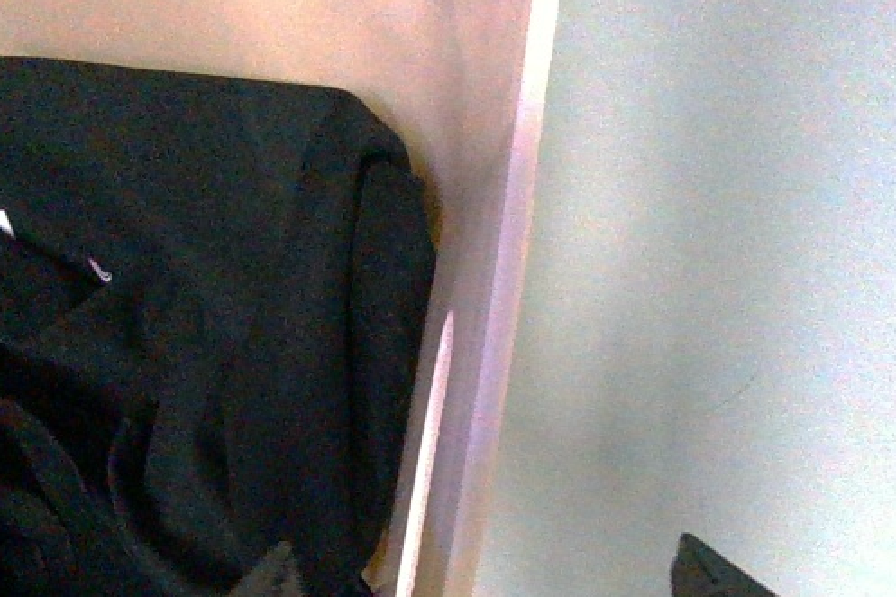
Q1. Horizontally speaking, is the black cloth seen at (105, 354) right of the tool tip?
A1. no

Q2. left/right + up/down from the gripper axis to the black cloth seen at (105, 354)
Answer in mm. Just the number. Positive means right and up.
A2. [-109, -36]

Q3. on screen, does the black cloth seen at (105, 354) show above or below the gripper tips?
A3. above

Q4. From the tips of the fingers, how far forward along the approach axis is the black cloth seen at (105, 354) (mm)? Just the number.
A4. 134

